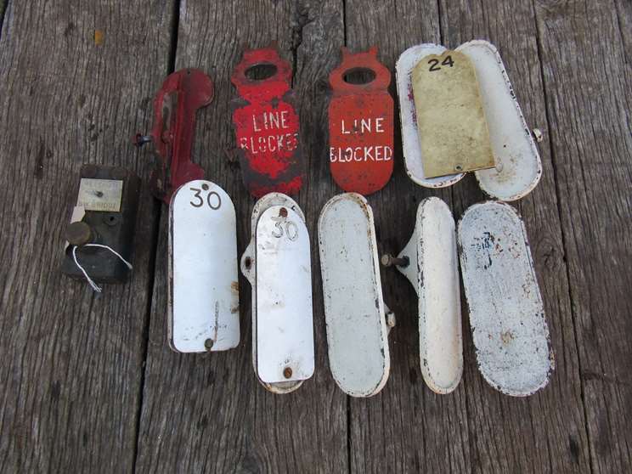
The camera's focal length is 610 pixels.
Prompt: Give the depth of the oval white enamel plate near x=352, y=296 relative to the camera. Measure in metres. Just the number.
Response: 0.853

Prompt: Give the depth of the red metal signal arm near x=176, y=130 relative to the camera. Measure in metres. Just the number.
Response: 0.971

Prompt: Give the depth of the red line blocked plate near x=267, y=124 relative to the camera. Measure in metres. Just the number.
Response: 0.956

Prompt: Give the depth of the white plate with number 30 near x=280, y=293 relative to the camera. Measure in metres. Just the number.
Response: 0.841

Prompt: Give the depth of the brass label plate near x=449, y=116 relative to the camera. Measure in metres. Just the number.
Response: 0.931

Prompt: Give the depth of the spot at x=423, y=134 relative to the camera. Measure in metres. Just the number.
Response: 0.932

